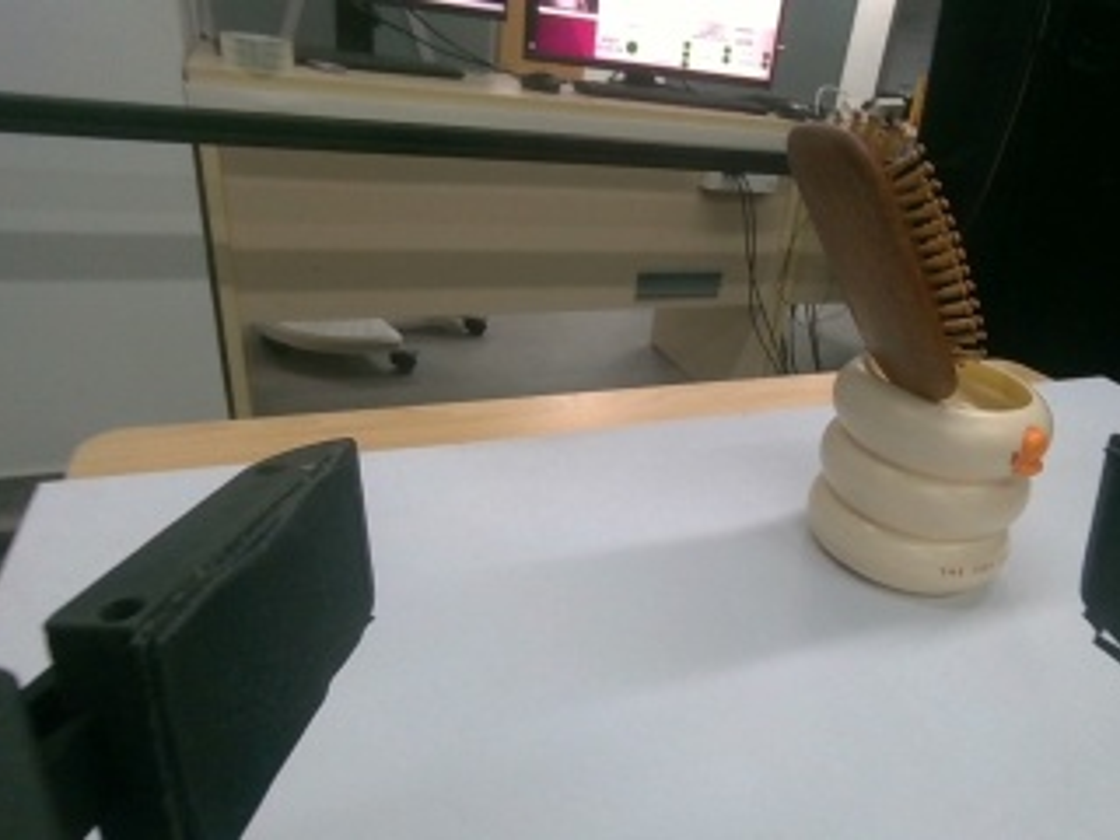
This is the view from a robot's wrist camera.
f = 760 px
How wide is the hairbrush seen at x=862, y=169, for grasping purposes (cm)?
That'd be about 5.0 cm.
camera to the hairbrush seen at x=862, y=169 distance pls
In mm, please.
Estimated at 276 mm.
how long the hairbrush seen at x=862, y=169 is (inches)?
around 4.6 in
